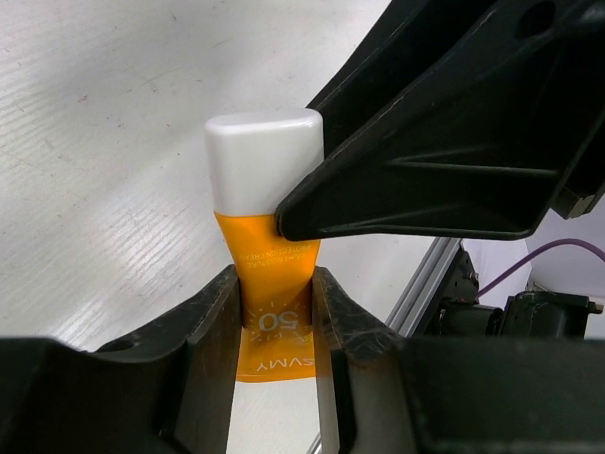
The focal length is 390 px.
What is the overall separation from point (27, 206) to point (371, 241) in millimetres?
275

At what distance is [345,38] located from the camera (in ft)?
1.132

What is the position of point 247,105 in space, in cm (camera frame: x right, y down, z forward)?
(-3.8, -8.4, 27.1)

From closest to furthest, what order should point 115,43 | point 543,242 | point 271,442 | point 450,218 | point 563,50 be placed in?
point 563,50, point 450,218, point 115,43, point 271,442, point 543,242

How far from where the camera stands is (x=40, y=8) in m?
0.184

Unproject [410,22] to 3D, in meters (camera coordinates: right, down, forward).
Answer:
(0.031, -0.059, 0.114)

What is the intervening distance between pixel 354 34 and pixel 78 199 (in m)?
0.276

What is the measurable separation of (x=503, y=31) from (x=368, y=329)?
0.075m

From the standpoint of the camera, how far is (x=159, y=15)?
226mm

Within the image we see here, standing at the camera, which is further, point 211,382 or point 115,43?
point 115,43

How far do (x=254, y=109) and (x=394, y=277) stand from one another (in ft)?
0.737

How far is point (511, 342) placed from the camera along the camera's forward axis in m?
0.035

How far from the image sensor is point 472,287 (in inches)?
20.25

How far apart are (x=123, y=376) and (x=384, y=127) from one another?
0.083 m

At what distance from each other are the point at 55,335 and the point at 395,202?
17.7 cm

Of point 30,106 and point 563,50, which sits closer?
point 563,50

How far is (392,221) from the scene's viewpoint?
4.77 inches

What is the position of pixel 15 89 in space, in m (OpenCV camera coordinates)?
(-0.133, -0.064, 0.177)

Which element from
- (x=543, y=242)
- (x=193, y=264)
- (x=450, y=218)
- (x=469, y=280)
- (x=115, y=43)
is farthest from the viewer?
(x=543, y=242)

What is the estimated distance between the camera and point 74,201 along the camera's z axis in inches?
7.66

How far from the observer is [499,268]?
60.2 cm

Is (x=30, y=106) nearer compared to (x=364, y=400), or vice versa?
(x=364, y=400)

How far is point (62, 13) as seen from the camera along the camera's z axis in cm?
19.0
